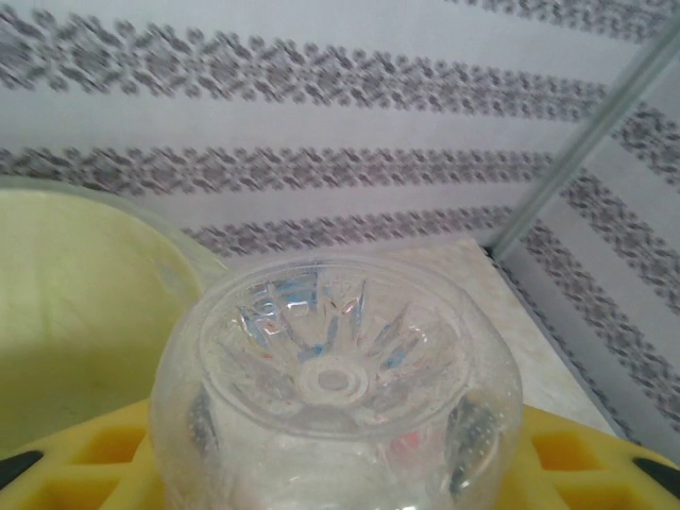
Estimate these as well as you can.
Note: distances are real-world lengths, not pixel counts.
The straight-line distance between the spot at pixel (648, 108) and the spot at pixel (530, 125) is 18cm.
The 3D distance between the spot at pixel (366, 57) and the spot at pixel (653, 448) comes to 79cm.
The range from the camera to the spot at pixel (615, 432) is 70cm.
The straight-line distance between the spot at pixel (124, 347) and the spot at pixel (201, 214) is 21cm.
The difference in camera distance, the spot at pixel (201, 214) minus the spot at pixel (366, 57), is 9cm.
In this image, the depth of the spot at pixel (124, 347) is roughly 43cm.
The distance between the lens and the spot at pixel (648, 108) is 66cm.
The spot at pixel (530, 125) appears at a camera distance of 68cm.
